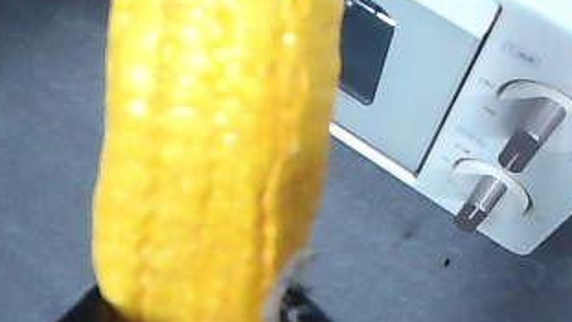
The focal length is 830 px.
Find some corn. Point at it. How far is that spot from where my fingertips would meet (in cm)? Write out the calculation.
Where the fingertips would meet: at (195, 308), depth ≈ 13.4 cm
Corn: at (225, 21), depth ≈ 10.6 cm
Forward = object depth − fingertip depth = 10.6 − 13.4 = -2.8 cm
Right of the fingertips ≈ 0.4 cm
Down from the fingertips ≈ -4.2 cm
Distance = √(forward² + right² + down²) = √((-2.8)² + 0.4² + (-4.2)²) = 5.1 cm
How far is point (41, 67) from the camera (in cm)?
49.9
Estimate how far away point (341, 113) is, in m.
0.424
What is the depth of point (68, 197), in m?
0.465
